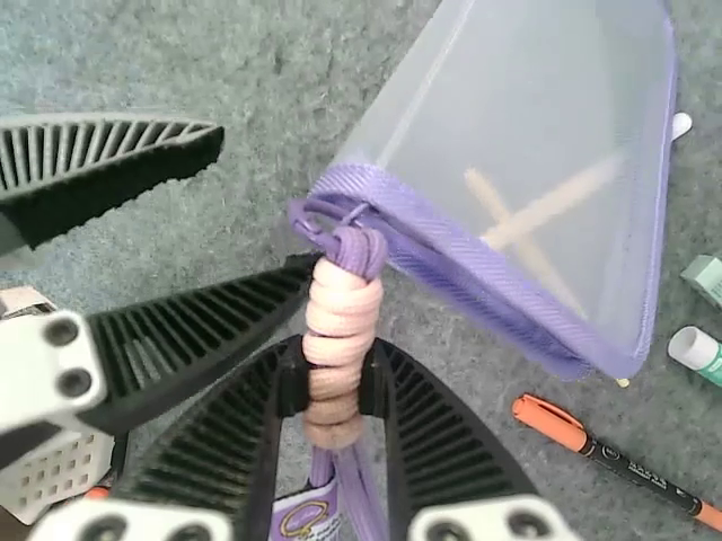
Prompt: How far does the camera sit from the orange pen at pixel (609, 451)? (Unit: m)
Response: roughly 0.274 meters

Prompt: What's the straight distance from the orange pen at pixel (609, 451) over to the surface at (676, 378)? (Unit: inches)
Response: roughly 2.2 inches

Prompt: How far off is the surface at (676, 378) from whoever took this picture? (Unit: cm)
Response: roughly 28.0 centimeters

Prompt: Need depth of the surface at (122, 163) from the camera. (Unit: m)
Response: roughly 0.124 meters

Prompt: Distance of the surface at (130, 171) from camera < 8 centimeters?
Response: no

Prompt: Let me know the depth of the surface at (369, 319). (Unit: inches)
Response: roughly 4.7 inches

